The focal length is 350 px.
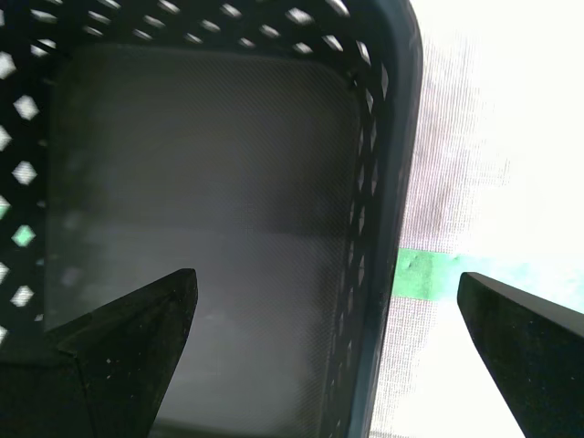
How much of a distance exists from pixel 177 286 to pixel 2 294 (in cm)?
8.7

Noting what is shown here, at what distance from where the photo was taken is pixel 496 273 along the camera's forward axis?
0.133m

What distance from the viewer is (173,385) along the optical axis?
148 mm

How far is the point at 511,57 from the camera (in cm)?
12.4

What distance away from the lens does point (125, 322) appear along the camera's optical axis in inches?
2.74

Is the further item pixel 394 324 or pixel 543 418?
pixel 394 324

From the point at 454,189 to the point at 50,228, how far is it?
162mm

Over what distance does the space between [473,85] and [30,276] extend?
0.605 ft

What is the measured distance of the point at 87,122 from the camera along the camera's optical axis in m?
0.137

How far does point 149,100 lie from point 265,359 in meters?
0.111

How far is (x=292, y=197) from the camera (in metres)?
0.134

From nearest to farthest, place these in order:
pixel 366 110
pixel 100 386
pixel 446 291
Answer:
pixel 100 386, pixel 366 110, pixel 446 291

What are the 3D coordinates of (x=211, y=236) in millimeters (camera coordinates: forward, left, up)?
(139, 34, -6)

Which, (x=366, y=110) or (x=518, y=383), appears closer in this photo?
(x=518, y=383)

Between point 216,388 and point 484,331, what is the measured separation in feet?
0.349

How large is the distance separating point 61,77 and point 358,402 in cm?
15.5

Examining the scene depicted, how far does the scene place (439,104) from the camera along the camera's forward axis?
5.03 inches

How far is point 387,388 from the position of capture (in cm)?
14.2

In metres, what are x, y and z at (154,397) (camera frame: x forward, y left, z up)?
(0.082, 0.034, -0.041)

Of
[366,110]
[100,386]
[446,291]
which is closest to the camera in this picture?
[100,386]

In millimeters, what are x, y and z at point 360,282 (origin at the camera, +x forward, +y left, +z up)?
(94, -16, -16)

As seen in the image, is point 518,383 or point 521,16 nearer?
point 518,383

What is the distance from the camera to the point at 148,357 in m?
0.078
